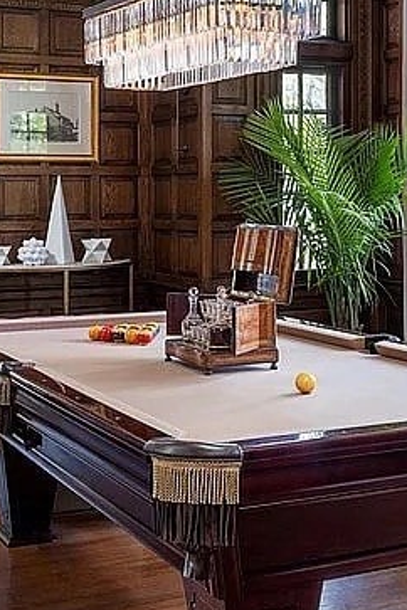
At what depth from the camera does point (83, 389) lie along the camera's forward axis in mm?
3180

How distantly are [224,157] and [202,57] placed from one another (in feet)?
8.06

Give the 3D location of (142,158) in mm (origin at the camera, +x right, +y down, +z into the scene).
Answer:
(-353, -841, 6792)

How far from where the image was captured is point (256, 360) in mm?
3556

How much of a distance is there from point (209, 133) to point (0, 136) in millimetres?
1185

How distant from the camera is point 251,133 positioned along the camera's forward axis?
6.07 meters

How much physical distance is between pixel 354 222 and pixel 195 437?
320 cm

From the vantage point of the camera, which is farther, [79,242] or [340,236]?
[79,242]

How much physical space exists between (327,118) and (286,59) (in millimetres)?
2740

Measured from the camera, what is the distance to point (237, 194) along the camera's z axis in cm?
608

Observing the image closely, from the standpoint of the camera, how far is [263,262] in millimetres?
3962

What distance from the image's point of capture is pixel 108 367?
3.65m

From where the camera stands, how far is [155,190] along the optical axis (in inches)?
265

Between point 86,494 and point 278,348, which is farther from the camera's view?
point 278,348

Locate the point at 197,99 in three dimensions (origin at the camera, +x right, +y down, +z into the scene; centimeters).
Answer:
(-3, -106, 610)

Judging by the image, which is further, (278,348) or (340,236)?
(340,236)

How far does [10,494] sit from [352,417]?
2097 millimetres

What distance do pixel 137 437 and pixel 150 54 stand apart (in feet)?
5.82

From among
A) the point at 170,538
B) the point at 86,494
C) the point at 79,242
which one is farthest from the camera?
the point at 79,242

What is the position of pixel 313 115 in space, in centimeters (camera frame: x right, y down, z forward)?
(60, -104, 642)

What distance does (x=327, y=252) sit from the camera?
5724 millimetres

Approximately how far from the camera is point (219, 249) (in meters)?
6.16

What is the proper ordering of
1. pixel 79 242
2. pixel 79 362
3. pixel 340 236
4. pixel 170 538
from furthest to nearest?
pixel 79 242 > pixel 340 236 > pixel 79 362 > pixel 170 538
